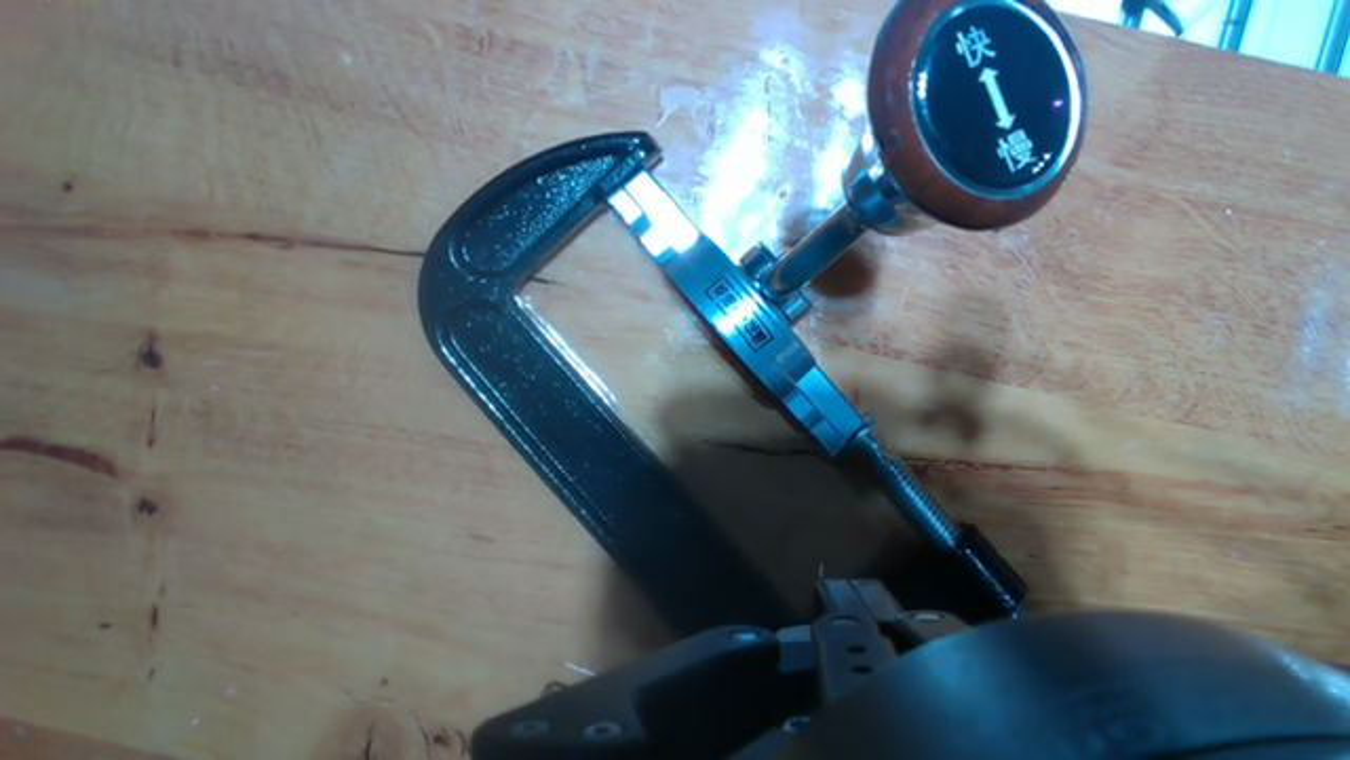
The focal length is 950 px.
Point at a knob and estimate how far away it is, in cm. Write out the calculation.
Position in the image: (977, 83)
Edge pixels: (870, 115), (1083, 115)
Size in pixels = 1083 - 870 = 213 px
Physical size ≈ 3.9 cm
Distance from the camera = focal length · physical size / size in pixels = 950 · 3.9 / 213 = 17.4 cm
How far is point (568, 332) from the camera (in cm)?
44.6
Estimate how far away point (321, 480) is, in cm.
45.9
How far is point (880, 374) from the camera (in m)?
0.443
